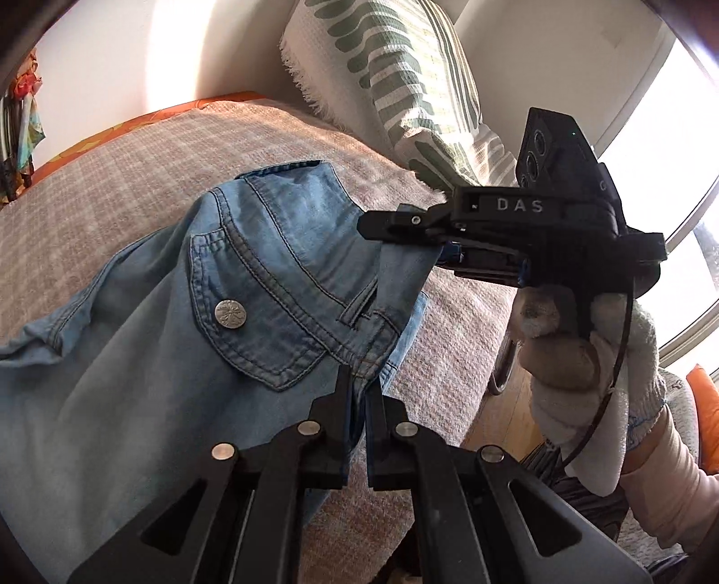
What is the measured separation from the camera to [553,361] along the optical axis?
0.363ft

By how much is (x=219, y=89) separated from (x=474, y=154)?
657 mm

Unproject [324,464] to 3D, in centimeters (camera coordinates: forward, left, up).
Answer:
(6.6, 0.9, -4.4)

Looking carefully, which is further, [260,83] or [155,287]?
[260,83]

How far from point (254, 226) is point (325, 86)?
15.54 inches

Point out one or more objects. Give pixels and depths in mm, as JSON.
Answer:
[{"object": "pants", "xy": [148, 360], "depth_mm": 114}]

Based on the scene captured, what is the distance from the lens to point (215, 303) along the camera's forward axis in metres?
0.138

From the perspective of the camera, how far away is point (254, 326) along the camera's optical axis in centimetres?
14.2

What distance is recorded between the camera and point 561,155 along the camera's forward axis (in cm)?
10.2

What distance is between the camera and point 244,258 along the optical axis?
155mm

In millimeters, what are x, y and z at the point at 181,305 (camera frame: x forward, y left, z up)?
(130, 98, -1)

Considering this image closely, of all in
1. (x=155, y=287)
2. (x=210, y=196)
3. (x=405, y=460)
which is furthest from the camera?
(x=210, y=196)

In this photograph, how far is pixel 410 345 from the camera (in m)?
0.209

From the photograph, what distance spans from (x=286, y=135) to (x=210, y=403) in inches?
14.55

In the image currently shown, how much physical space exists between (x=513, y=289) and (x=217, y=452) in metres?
0.354

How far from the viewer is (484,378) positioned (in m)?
0.222

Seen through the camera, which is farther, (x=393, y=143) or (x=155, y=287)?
(x=393, y=143)

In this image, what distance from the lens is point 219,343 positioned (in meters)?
0.131
